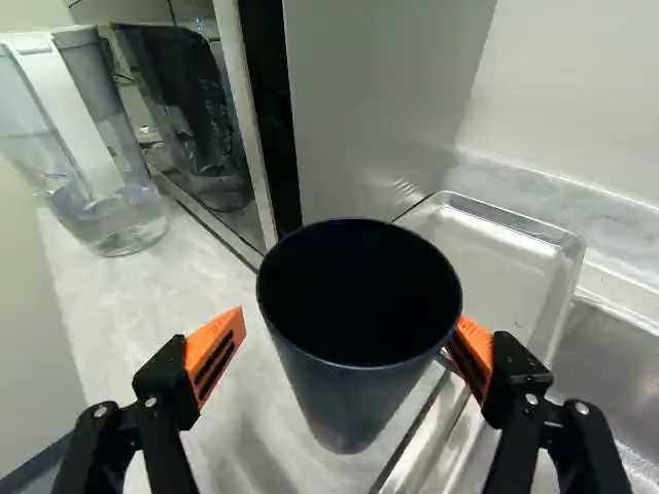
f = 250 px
Operator: How far into the scene is the surface at <520, 430>, counting from the camera?
Robot: 0.092 m
Operator: distance camera the black cup at <355, 397>
Robot: 0.094 m
Operator: Range to the metal tray at <505, 257>?
Robot: 0.374 m
Operator: In this picture, how far from the camera is the surface at <253, 391>?
Robot: 0.244 m
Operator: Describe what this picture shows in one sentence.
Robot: A gripper with orange-tipped fingers is positioned around a dark cup on a light countertop, with a clear pitcher to the left and a metal tray beside a sink to the right.
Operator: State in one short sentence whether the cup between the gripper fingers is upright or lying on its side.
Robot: The cup is upright.
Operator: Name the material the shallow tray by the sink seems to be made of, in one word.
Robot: Metal
